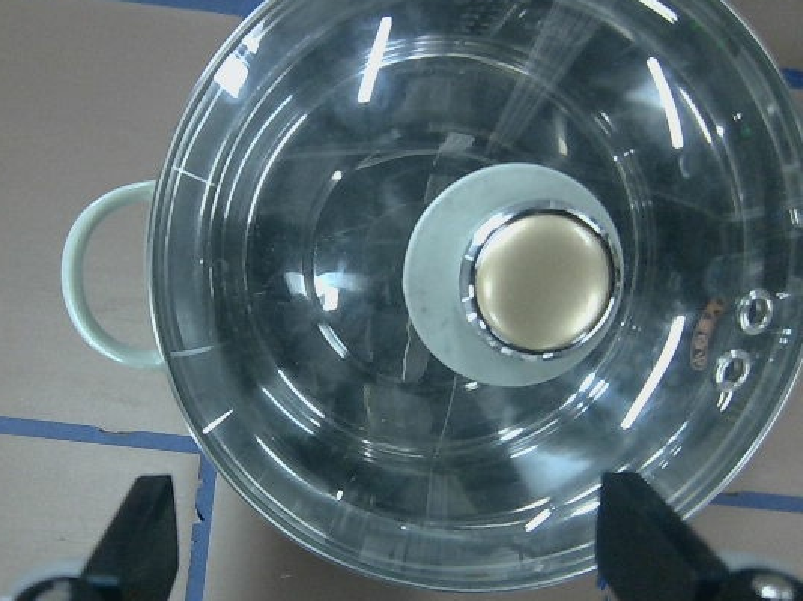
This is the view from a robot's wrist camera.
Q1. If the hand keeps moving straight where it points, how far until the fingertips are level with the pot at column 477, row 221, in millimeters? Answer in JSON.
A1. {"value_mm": 62}

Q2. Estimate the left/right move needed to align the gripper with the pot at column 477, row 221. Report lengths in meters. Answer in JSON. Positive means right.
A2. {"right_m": 0.029}

